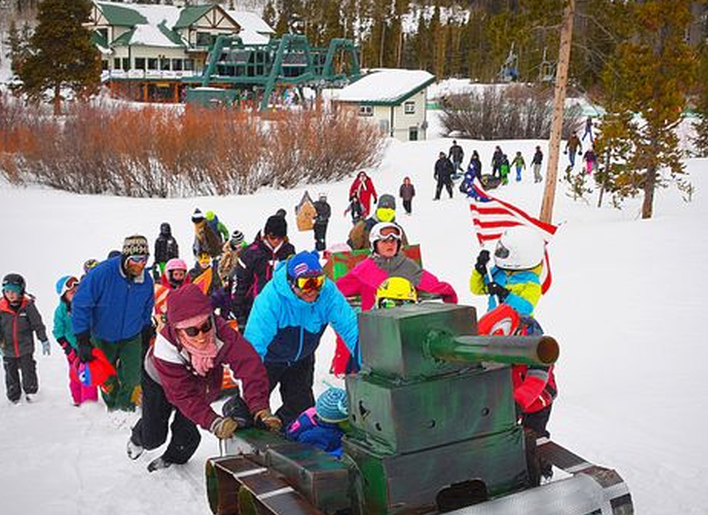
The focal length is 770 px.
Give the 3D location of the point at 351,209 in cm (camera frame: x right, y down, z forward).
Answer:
(-5, -122, 1932)

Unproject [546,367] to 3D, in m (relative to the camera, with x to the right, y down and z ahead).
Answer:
(1.21, 0.69, 4.76)

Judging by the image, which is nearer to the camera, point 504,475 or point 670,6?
point 504,475

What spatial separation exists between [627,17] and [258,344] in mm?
14625

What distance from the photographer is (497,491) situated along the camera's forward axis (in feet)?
13.9

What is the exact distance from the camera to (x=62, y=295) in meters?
7.46

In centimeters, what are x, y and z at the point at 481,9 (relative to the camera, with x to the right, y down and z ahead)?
(1177, -2275, 7009)

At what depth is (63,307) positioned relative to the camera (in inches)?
289

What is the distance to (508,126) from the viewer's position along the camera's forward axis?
51.3m

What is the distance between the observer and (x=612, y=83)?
20221 mm

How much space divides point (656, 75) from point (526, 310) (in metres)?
15.4

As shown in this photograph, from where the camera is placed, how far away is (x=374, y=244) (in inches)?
289

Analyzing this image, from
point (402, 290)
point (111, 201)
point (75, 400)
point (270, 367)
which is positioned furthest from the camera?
point (111, 201)

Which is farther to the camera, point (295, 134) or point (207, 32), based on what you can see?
point (207, 32)

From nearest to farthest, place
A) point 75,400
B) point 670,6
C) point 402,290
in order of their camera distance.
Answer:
1. point 402,290
2. point 75,400
3. point 670,6

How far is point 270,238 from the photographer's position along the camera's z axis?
8.29 metres

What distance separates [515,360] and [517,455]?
1112 mm

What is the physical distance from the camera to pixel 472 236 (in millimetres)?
18608

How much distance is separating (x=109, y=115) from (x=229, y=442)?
25.2m

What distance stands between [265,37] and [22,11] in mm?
21121

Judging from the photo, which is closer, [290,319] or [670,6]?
[290,319]

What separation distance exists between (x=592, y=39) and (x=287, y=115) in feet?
44.7

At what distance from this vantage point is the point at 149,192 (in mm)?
27086
